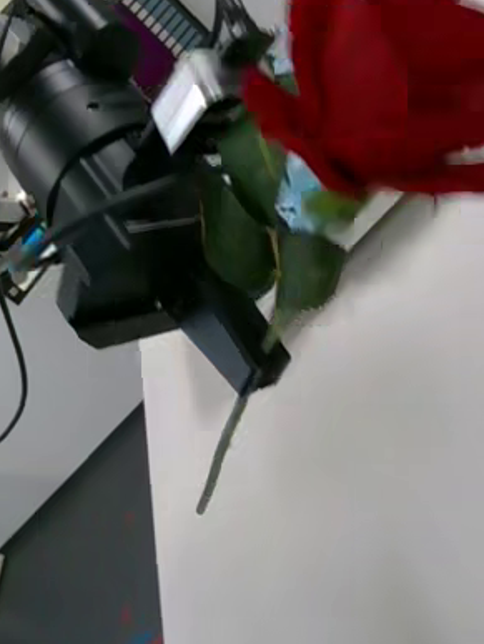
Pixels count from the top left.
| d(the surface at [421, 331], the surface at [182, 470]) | 31.1cm |
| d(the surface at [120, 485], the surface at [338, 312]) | 217.6cm |
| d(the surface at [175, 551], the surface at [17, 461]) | 256.2cm |
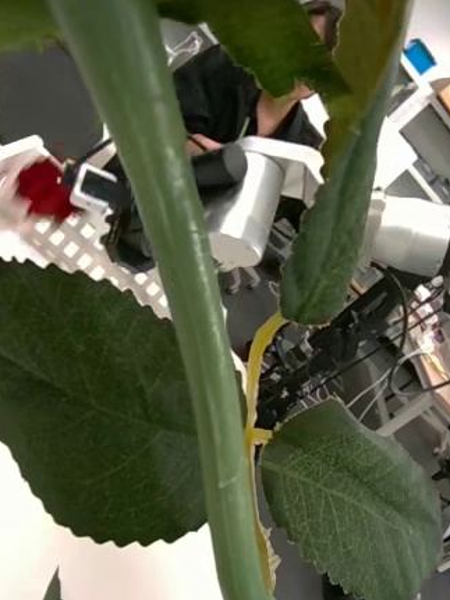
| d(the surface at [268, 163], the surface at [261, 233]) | 7.1cm |
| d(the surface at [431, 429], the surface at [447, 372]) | 184.0cm |
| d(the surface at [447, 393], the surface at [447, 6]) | 377.2cm |
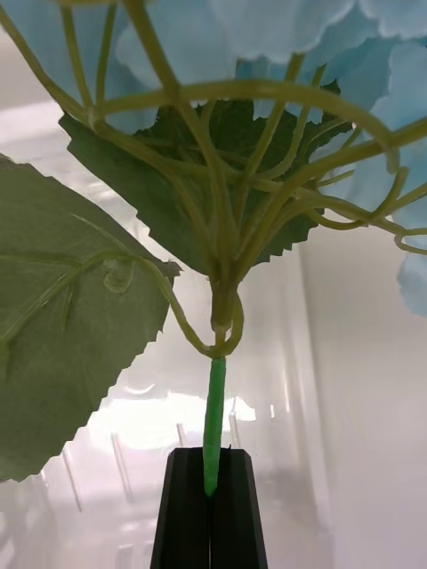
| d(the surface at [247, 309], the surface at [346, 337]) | 9.5cm |
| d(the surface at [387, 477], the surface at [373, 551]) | 8.7cm |
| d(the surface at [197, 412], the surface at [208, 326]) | 7.9cm |
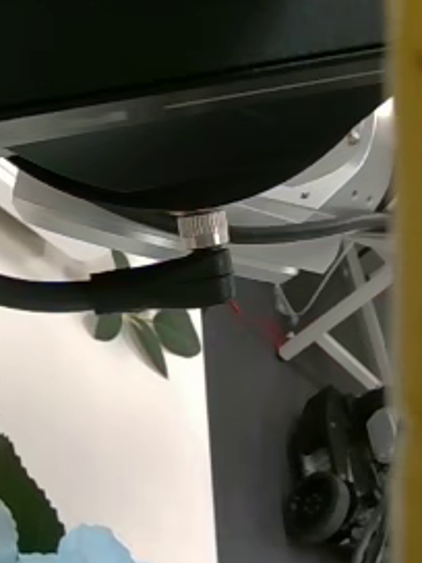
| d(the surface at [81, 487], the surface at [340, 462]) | 193.6cm |
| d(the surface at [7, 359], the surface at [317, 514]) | 184.9cm |
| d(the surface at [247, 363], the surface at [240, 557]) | 84.4cm |
